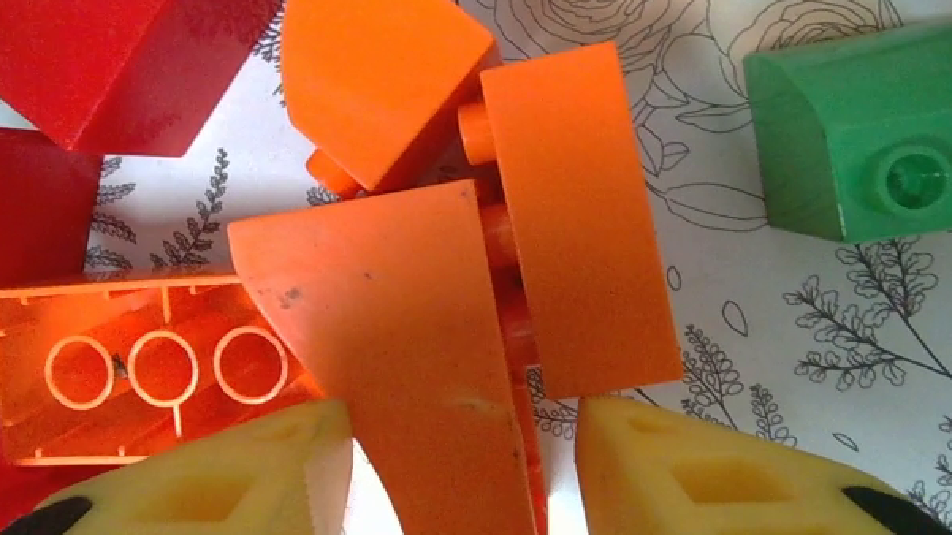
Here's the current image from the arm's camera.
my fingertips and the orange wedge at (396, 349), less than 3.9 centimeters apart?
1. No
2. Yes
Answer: 2.
